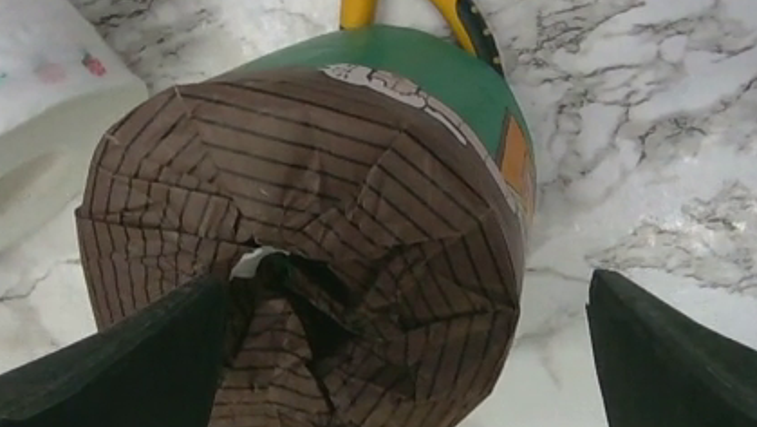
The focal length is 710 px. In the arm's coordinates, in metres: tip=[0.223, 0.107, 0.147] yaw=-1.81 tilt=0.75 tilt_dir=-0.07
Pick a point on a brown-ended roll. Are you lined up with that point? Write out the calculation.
Brown-ended roll: at (374, 330)
Going straight down, the gripper lands at: (414, 277)
Gap right in the picture ≈ -0.011 m
Gap up in the picture ≈ -0.015 m
Picture right, in the arm's axes = (cos(yaw), sin(yaw)) = (cos(-1.81), sin(-1.81)) = (-0.237, -0.972)
Picture up, in the arm's axes = (-sin(yaw), cos(yaw)) = (0.972, -0.237)
Move = gap right × picture right + gap up × picture up = -0.011 × (-0.237, -0.972) + (-0.015) × (0.972, -0.237) = (-0.012, 0.014) m
Goal = tip + move = (0.223, 0.107) + (-0.012, 0.014) = (0.211, 0.121) m
Length of the move = √((-0.012)² + 0.014²) = 0.018 m
Lined up (within 0.02 m)? 0.018 < 0.02, so yes
